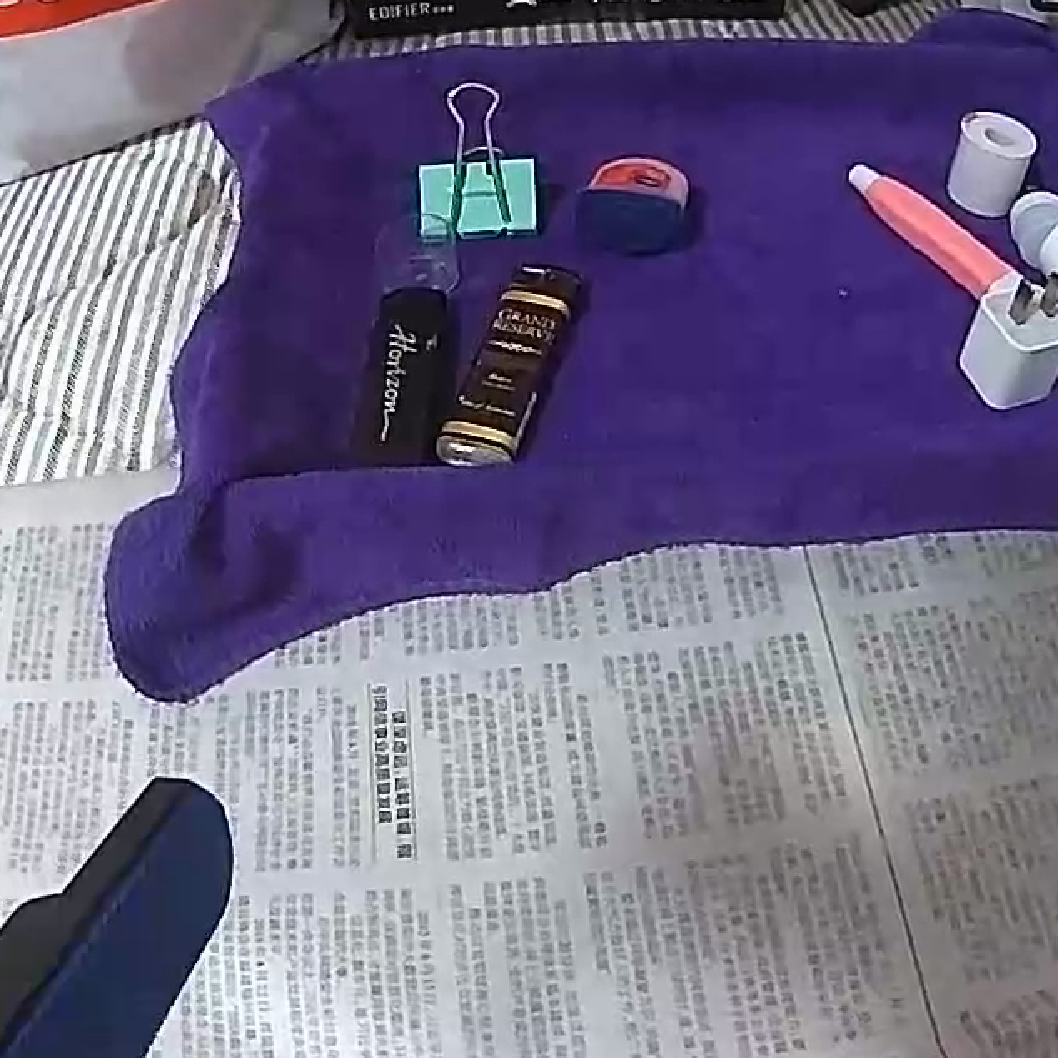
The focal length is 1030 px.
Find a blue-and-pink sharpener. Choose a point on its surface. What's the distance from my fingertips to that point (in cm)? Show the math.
Where the fingertips would meet: at (654, 763), depth ≈ 13.1 cm
Blue-and-pink sharpener: at (636, 197), depth ≈ 33.7 cm
Forward = object depth - fingertip depth = 33.7 - 13.1 = 20.6 cm
Right of the fingertips ≈ -0.6 cm
Down from the fingertips ≈ -13.6 cm
Distance = √(forward² + right² + down²) = √(20.6² + (-0.6)² + (-13.6)²) = 24.7 cm
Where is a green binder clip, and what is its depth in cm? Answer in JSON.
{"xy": [478, 189], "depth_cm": 34.5}
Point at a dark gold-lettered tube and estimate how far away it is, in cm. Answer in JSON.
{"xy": [514, 366], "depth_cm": 30.4}
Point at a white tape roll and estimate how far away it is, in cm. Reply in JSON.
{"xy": [993, 157], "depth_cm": 35.1}
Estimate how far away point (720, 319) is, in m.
0.333
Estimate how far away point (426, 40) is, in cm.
44.3
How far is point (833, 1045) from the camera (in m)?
0.205
